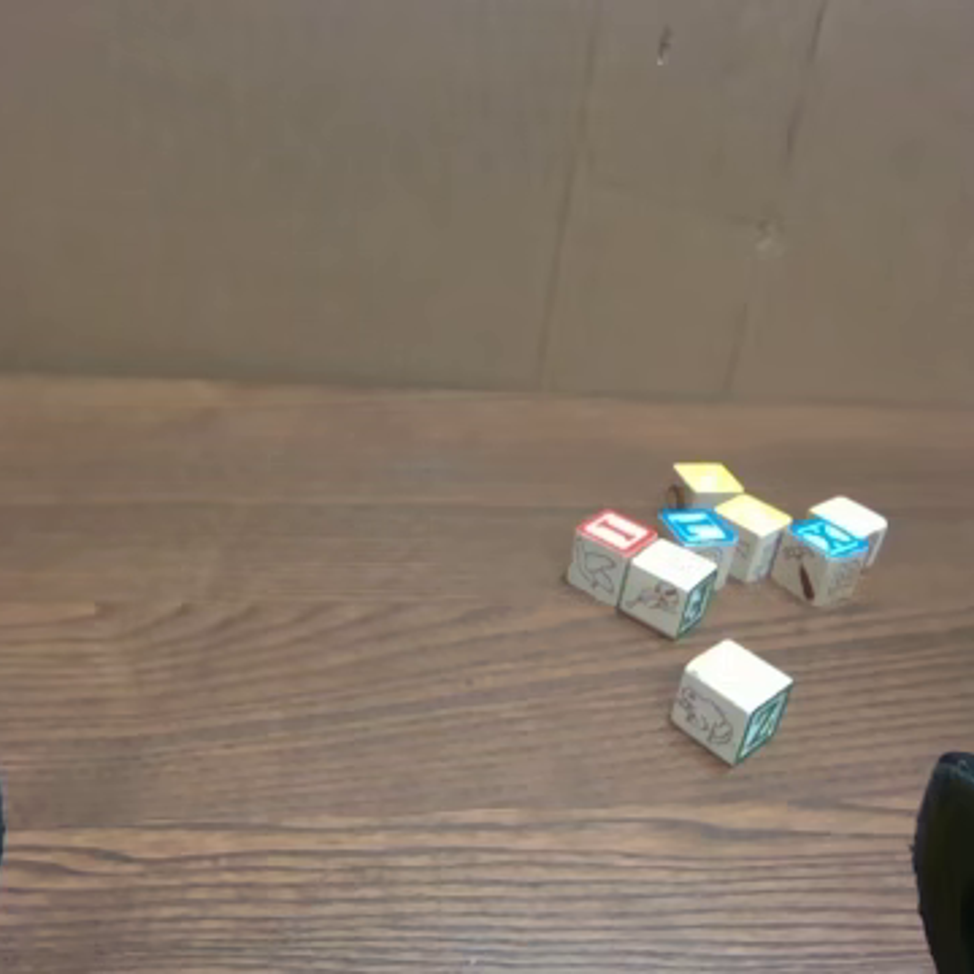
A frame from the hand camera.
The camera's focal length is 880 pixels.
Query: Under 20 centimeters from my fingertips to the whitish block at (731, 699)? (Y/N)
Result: N.
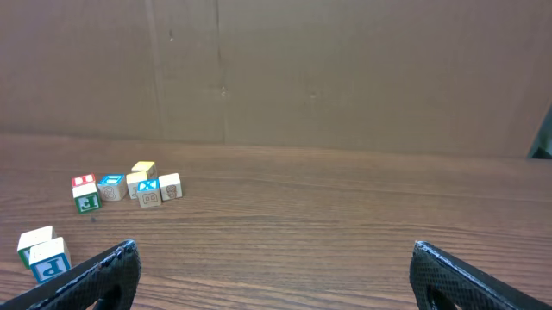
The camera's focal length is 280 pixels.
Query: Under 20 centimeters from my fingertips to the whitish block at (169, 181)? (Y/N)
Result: N.
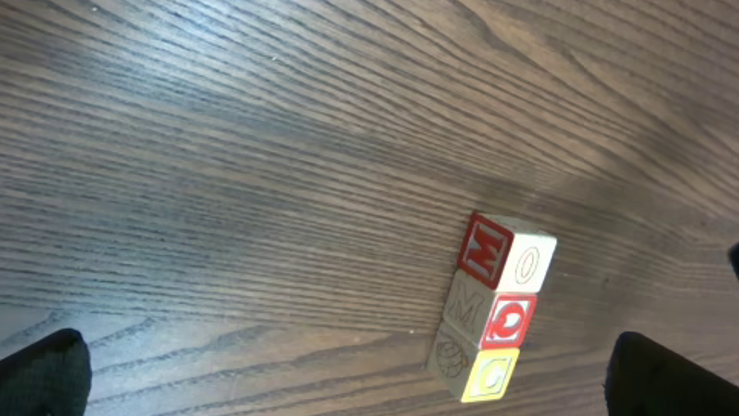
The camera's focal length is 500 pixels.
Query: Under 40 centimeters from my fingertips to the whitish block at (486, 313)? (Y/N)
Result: Y.
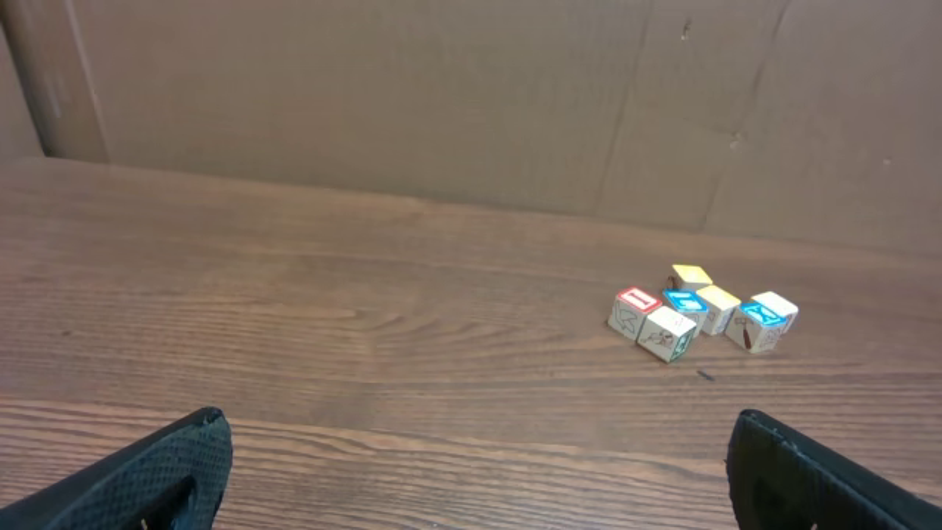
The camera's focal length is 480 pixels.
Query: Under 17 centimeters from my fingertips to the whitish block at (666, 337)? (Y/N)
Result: N.
